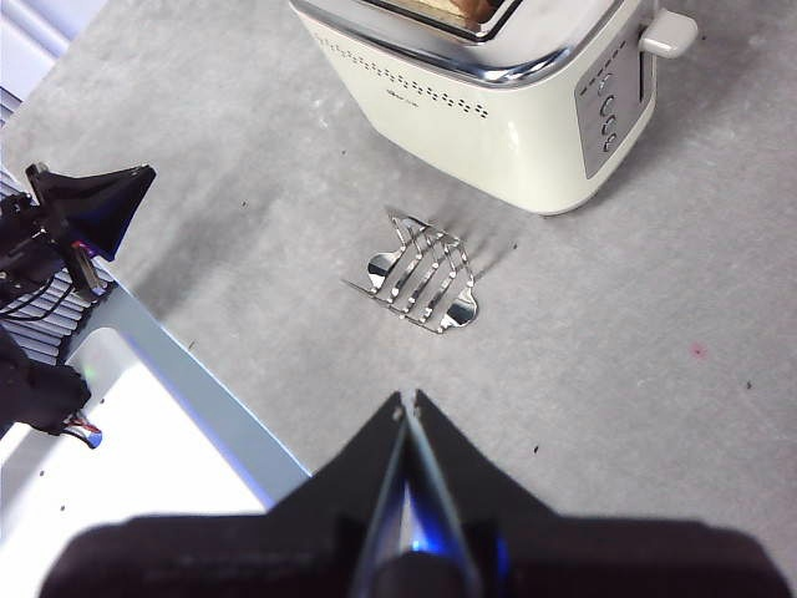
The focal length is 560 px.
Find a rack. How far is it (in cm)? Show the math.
Position in the image: (422, 278)
Endpoints: (401, 316), (450, 233)
Size in pixels = √((450 − 401)² + (316 − 233)²) = 96 px
True size ≈ 8.6 cm
Depth = focal length × true size ÷ size in pixels = 560 × 8.6 ÷ 96 = 50.2 cm
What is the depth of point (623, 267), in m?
0.432
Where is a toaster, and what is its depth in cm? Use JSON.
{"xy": [498, 112], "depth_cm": 34.3}
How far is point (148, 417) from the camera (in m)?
0.549
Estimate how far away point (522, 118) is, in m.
0.341
